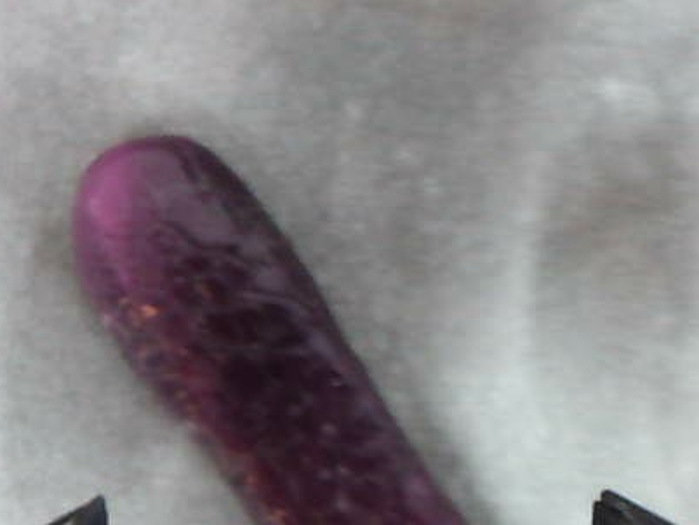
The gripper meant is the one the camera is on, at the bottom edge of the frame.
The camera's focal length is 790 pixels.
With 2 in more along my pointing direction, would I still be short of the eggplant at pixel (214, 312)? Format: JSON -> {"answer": false}
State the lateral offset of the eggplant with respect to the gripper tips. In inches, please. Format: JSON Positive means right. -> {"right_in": -1.1}
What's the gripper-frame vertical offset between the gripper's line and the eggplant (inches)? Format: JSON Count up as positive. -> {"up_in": 1.0}
